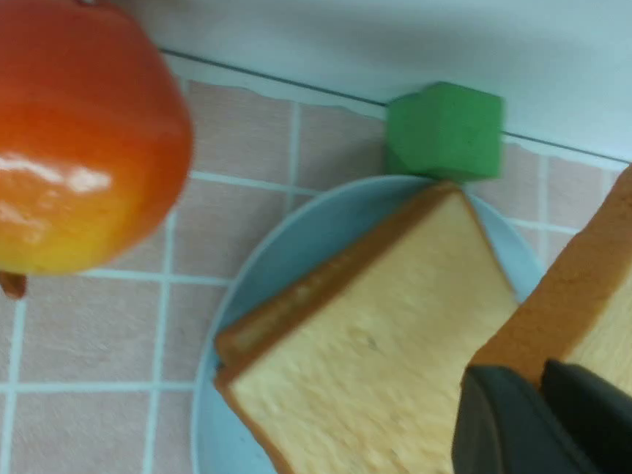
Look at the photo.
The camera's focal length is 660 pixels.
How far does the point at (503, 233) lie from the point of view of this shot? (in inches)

12.4 inches

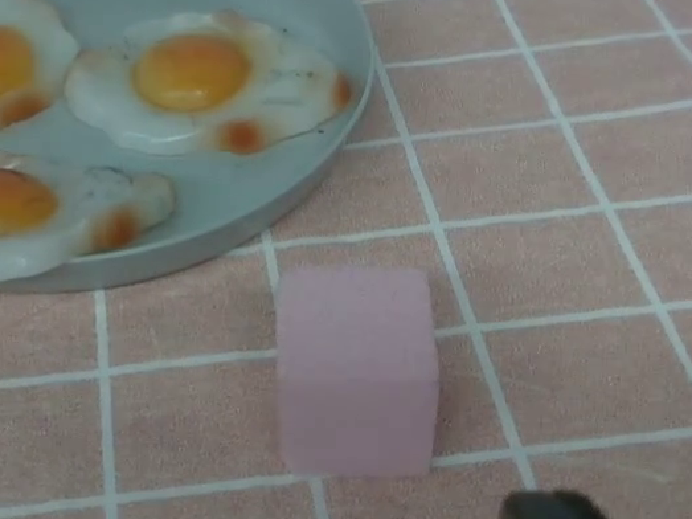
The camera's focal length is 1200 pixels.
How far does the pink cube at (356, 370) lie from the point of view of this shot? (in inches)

9.9 inches

